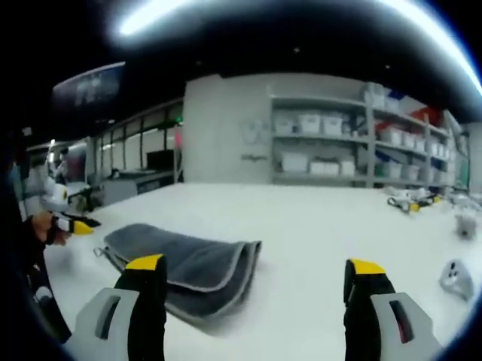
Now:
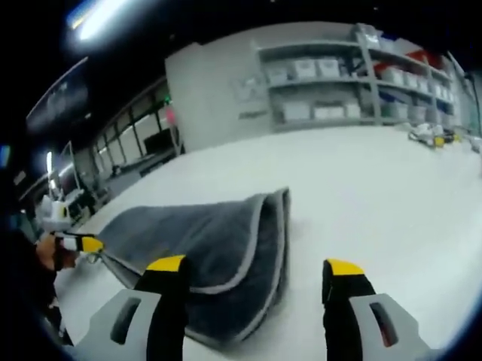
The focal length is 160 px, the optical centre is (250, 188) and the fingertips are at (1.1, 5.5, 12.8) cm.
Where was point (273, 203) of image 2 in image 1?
[247, 249]
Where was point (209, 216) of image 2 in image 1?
[205, 248]
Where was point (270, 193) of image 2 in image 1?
[248, 242]
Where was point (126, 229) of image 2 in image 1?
[135, 242]
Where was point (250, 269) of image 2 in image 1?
[227, 283]
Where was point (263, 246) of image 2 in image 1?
[237, 272]
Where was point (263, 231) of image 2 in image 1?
[239, 264]
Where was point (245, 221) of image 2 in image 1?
[229, 256]
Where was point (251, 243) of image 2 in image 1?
[231, 269]
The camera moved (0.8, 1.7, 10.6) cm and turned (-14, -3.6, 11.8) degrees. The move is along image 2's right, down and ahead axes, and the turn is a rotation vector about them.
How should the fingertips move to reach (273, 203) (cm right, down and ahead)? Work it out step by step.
Match in image 1: (247, 249)
Lens distortion: small
Without the rotation = (247, 249) rotated by (14, 3.6, -11.8) degrees = (265, 206)
Parallax in x = 265 − 273 = -8 px, too small to triangulate
Depth by eye ≈ 17.2 cm
Right of the camera = (x − centre x) × depth / focal length = (273 − 250) × 17.2 / 160 = 2.5 cm
Down from the camera = (y − centre y) × depth / focal length = (203 − 188) × 17.2 / 160 = 1.6 cm
From the fingertips = (right, down, depth) − fingertips = (2.5, 1.6, 17.2) − (1.1, 5.5, 12.8) = (1.4, -3.9, 4.4) cm
If I closed now, would that point be between the fingertips? no
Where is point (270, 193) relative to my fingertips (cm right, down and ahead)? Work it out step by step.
Match in image 1: (248, 242)
Lens distortion: small
Without the rotation = (248, 242) rotated by (14, 3.6, -11.8) degrees = (265, 200)
Parallax in y = 200 − 193 = 7 px, too small to triangulate
Depth by eye ≈ 18.9 cm
Right of the camera = (x − centre x) × depth / focal length = (270 − 250) × 18.9 / 160 = 2.4 cm
Down from the camera = (y − centre y) × depth / focal length = (193 − 188) × 18.9 / 160 = 0.6 cm
From the fingertips = (right, down, depth) − fingertips = (2.4, 0.6, 18.9) − (1.1, 5.5, 12.8) = (1.3, -4.9, 6.1) cm
If I closed now, would that point be between the fingertips? no
